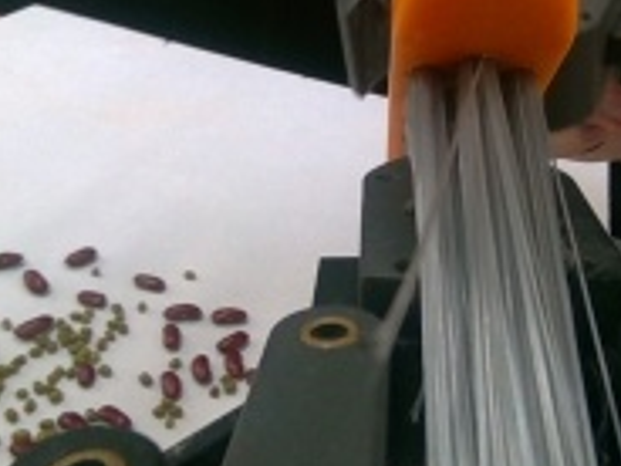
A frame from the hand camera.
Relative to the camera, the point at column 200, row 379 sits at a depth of 32cm.
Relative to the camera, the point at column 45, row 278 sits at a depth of 36cm.
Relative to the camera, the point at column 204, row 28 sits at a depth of 114cm.
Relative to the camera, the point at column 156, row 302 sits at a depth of 36cm.
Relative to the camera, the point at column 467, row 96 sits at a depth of 9cm.
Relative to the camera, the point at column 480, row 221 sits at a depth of 8cm.
